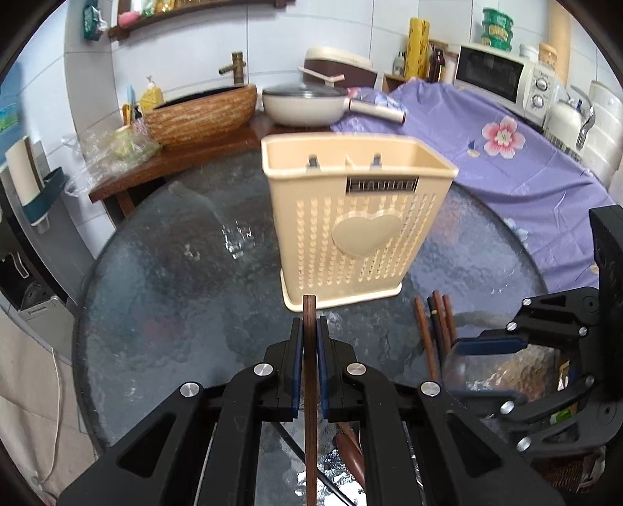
Question: The point at [273, 401] and the point at [139, 392]: which one is nearer to the camera?
Answer: point at [273, 401]

Question: What is the true 3D distance from the point at [301, 240] to the point at [282, 386] (inches)? Number only.
Answer: 4.4

Question: Tell me the distance from the viewpoint to the point at [366, 314]. Report lengths in inches. Number only.
Answer: 9.6

Question: Checking: how far is the point at [301, 240] from my camera right now (inches)? Number only.
Answer: 6.7

Question: depth of the point at [432, 200]
Report lengths in inches. Number only.
Answer: 6.4

